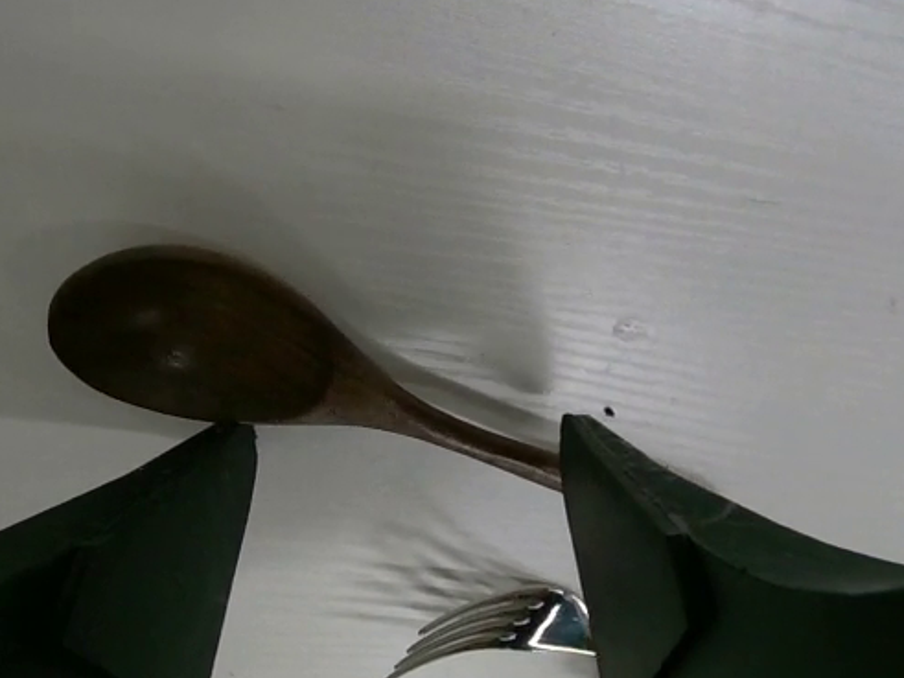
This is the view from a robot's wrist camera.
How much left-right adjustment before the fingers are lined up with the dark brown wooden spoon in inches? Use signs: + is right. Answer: -1.5
